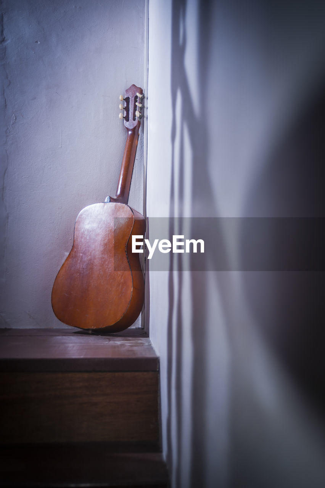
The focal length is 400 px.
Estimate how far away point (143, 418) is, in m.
1.137
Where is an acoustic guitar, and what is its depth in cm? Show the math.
Location: (106, 249)
Endpoints: (90, 329), (137, 87)
Size in pixels = sqrt((137 - 90)^2 + (329 - 87)^2) = 247 px
Actual size: about 93.0 cm
Distance from the camera = focal length * actual size / size in pixels = 400 * 93.0 / 247 = 150.6 cm
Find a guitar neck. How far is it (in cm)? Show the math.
Location: (127, 165)
Endpoints: (120, 202), (138, 121)
Size in pixels = sqrt((138 - 120)^2 + (202 - 121)^2) = 83 px
Actual size: about 34.9 cm
Distance from the camera = focal length * actual size / size in pixels = 400 * 34.9 / 83 = 168.2 cm
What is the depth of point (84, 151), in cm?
176.6
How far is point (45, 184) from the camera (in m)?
1.736
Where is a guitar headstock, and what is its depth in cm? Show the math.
Location: (132, 106)
Endpoints: (129, 128), (134, 85)
Size in pixels = sqrt((134 - 129)^2 + (128 - 85)^2) = 43 px
Actual size: about 18.9 cm
Distance from the camera = focal length * actual size / size in pixels = 400 * 18.9 / 43 = 175.8 cm
